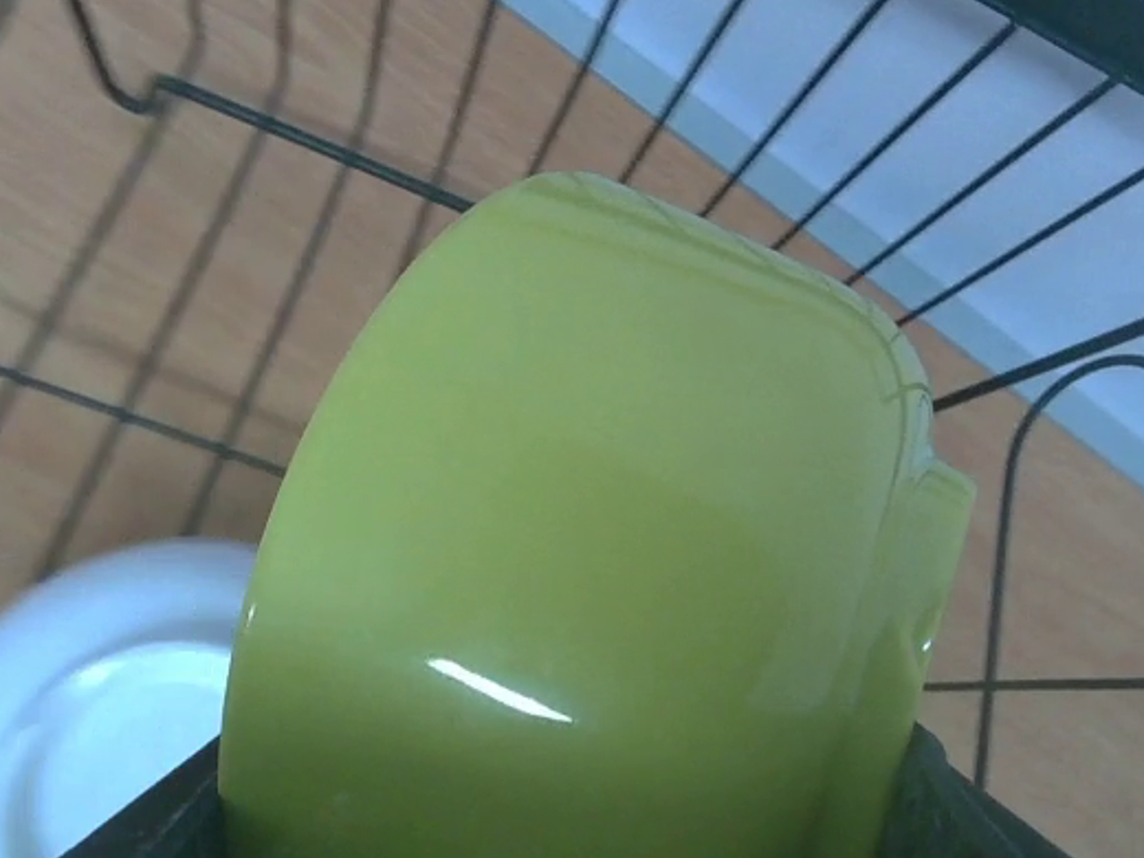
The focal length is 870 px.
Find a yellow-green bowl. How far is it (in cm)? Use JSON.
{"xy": [590, 601], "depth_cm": 6.8}
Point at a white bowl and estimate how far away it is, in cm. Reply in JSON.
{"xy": [45, 755], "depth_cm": 15.1}
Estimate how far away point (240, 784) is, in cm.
7.3
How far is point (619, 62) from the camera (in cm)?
31.9
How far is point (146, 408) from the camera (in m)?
0.241
